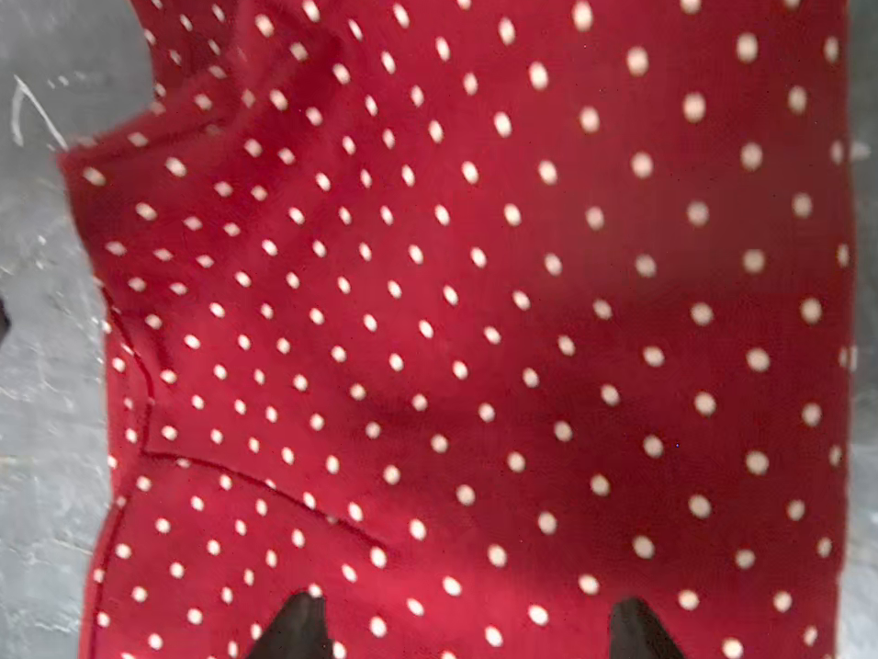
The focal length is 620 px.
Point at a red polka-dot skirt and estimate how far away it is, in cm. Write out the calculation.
Location: (464, 219)
Edge pixels: (94, 269), (852, 269)
Span in pixels = 852 − 94 = 758 px
Physical span ≈ 17.1 cm
Depth = focal length × physical span ÷ span in pixels = 620 × 17.1 ÷ 758 = 14.0 cm
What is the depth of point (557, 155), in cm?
11.4
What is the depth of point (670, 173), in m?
0.107
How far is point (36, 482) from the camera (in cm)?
25.7
